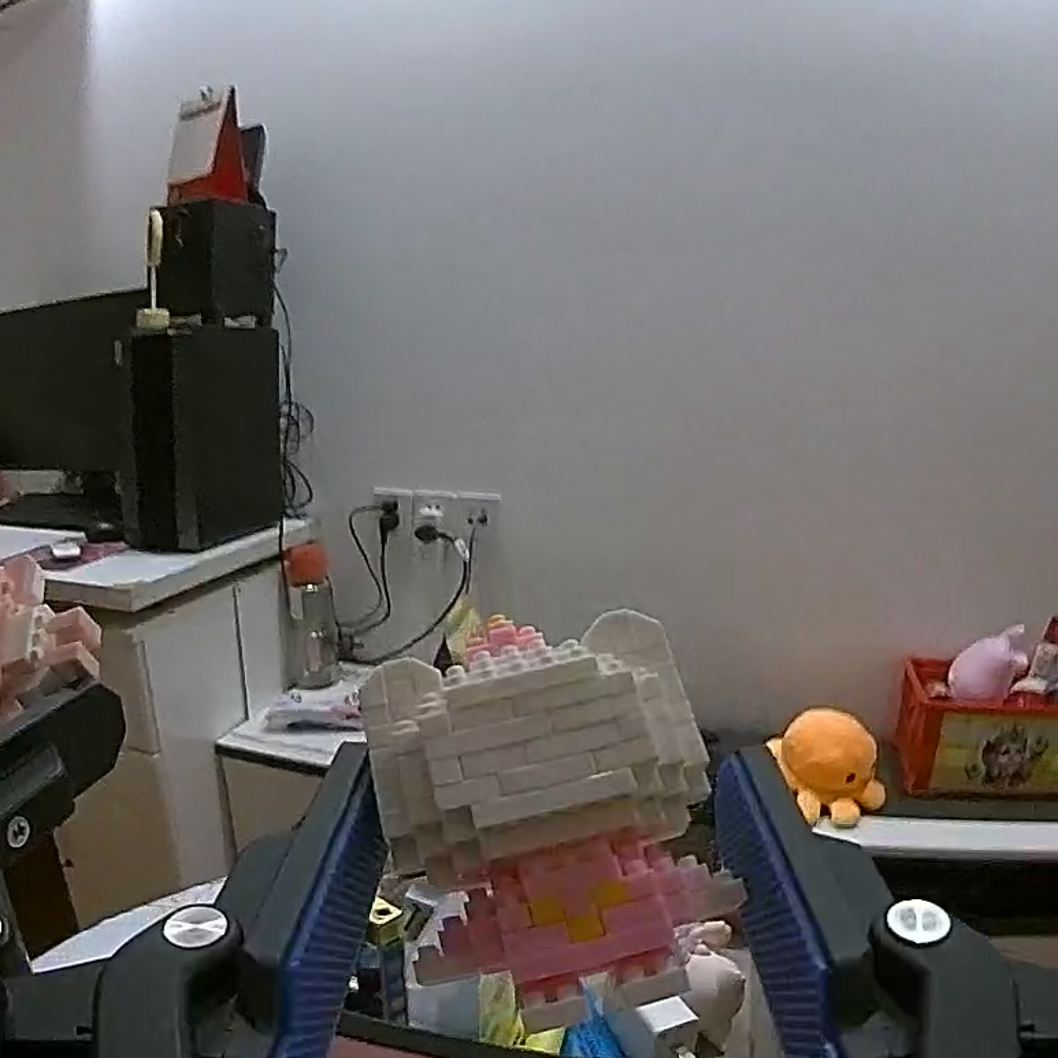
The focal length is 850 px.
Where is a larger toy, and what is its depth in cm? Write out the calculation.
Position in the image: (531, 775)
Endpoints: (392, 857), (707, 776)
Apparent size = √((707 − 392)² + (857 − 776)²) = 325 px
Physical size ≈ 4.1 cm
Depth = focal length × physical size / apparent size = 850 × 4.1 / 325 = 10.7 cm
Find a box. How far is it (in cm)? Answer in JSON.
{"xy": [957, 750], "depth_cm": 117.3}
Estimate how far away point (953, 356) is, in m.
1.27
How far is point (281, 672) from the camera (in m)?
1.47
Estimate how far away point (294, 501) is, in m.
1.58
